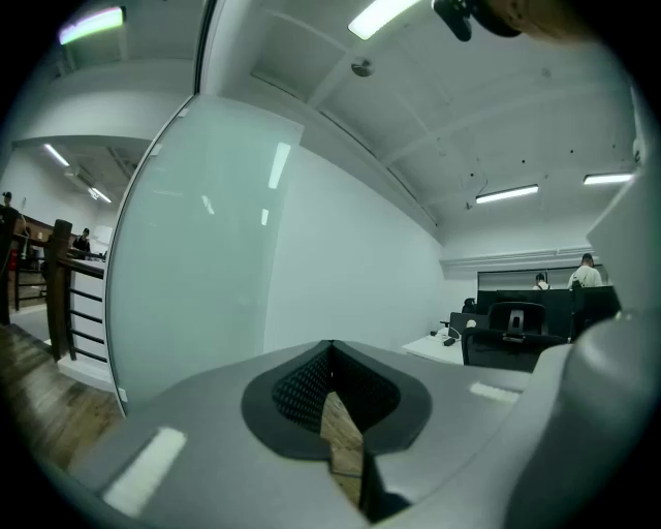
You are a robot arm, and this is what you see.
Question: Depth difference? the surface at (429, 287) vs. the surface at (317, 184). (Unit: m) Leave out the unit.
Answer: 1.32

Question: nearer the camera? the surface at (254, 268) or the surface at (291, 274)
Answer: surface at (254, 268)

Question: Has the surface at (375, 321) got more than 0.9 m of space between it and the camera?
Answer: Yes

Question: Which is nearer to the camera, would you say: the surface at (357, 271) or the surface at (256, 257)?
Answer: surface at (256, 257)

